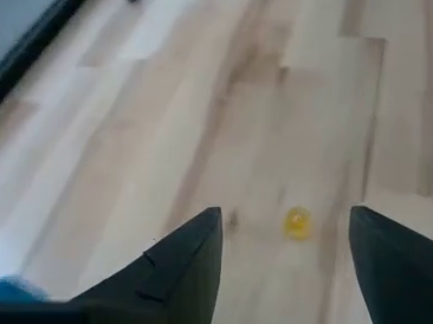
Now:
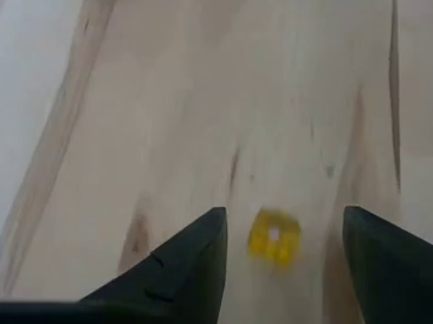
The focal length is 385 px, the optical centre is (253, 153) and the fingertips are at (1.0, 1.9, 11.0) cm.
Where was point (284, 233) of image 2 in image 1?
[302, 218]
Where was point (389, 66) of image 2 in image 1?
[367, 145]
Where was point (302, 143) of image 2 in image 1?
[316, 180]
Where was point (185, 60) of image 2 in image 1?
[261, 137]
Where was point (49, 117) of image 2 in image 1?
[190, 164]
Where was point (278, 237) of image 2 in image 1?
[299, 219]
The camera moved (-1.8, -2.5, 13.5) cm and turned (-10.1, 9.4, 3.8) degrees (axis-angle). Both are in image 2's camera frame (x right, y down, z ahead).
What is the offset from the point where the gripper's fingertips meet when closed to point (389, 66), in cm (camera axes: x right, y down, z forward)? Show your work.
Match in image 1: (367, 145)
Lens distortion: small
Corrected for the turn = (367, 145) rotated by (10.1, -9.4, -3.8) degrees = (299, 72)
Parallax in x = 299 - 389 = -90 px
Pixels from centre = 299 - 253 = 46 px
Depth = (focal length · move right - pixels from centre · move ahead) / parallax = (385 · (-1.8) - 46 · 13.5) / (-90) = (-693 - 621) / (-90) = -1314 / (-90) = 14.6 cm
Right of the camera = (x - centre x) · depth / focal length = (389 - 253) · 14.6 / 385 = 5.2 cm
Down from the camera = (y - centre y) · depth / focal length = (66 - 153) · 14.6 / 385 = -3.3 cm
From the fingertips = (right, down, depth) - fingertips = (5.2, -3.3, 14.6) - (1.0, 1.9, 11.0) = (4.2, -5.2, 3.6) cm
Between the fingers? no
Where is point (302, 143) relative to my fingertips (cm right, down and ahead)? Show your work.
Match in image 1: (316, 180)
Lens distortion: small
Corrected for the turn = (316, 180) rotated by (10.1, -9.4, -3.8) degrees = (252, 110)
Parallax in x = 252 - 302 = -50 px
Pixels from centre = 252 - 253 = -1 px
Depth = (focal length · move right - pixels from centre · move ahead) / parallax = (385 · (-1.8) - (-1) · 13.5) / (-50) = (-693 - (-13.5)) / (-50) = -679.5 / (-50) = 13.6 cm
Right of the camera = (x - centre x) · depth / focal length = (302 - 253) · 13.6 / 385 = 1.7 cm
Down from the camera = (y - centre y) · depth / focal length = (143 - 153) · 13.6 / 385 = -0.4 cm
From the fingertips = (right, down, depth) - fingertips = (1.7, -0.4, 13.6) - (1.0, 1.9, 11.0) = (0.7, -2.3, 2.6) cm
Between the fingers? no
